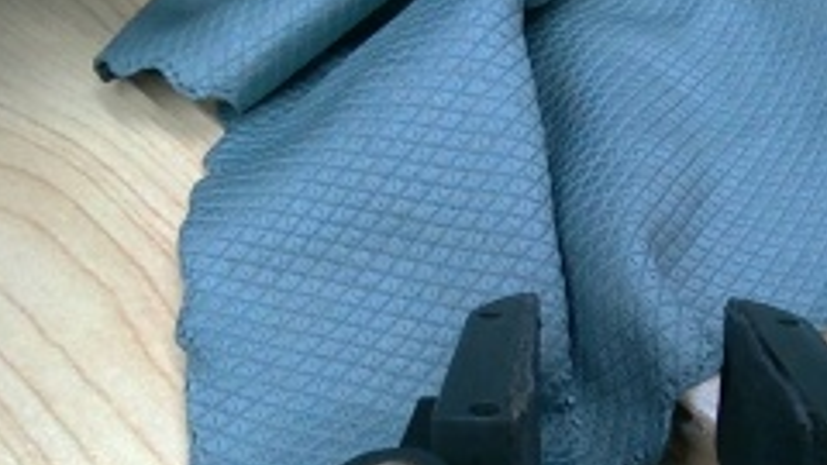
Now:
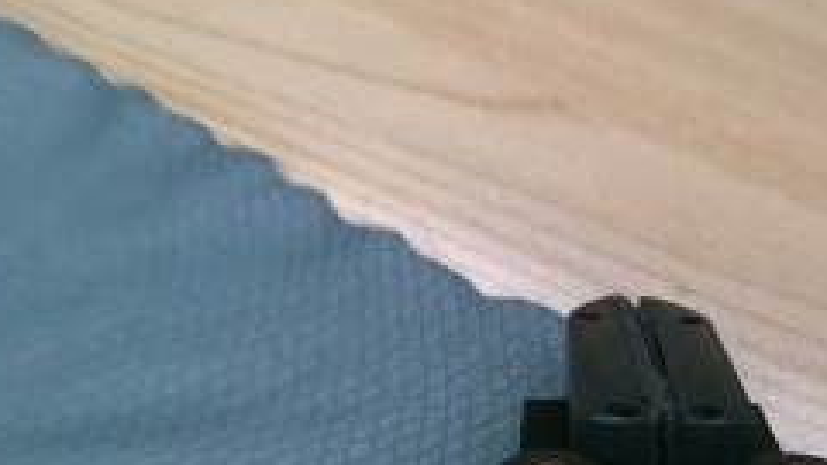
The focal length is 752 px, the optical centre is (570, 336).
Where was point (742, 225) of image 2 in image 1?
out of view
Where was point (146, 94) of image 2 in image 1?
out of view
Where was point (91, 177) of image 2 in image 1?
out of view
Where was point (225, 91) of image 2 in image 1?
out of view
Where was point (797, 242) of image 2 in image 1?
out of view
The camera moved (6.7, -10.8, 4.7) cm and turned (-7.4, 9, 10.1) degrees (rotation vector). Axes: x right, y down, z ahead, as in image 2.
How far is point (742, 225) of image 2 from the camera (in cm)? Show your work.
In image 1: out of view, so can't triangulate
Depth ≈ 13.1 cm
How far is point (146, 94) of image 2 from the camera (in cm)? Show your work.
In image 1: out of view, so can't triangulate
Depth ≈ 13.3 cm
